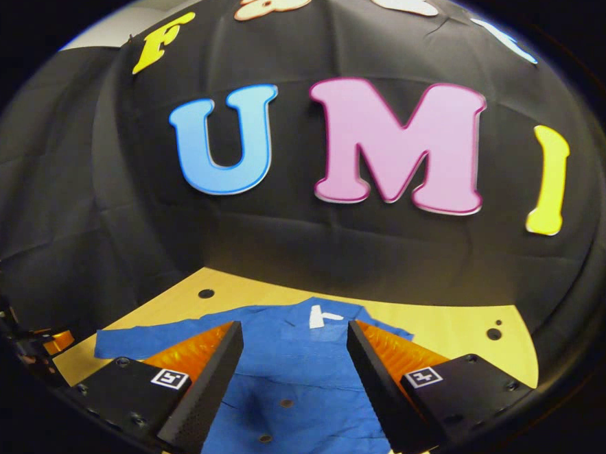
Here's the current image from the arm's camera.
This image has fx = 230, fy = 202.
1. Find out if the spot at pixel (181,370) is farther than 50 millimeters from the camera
Yes.
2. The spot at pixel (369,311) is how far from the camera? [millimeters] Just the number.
541
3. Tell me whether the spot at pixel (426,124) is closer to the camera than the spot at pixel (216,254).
Yes.
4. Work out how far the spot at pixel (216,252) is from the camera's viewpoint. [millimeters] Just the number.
693
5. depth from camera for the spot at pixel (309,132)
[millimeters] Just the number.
430
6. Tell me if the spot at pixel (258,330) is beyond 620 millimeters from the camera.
No.
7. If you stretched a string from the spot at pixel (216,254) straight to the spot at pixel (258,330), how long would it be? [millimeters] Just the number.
351
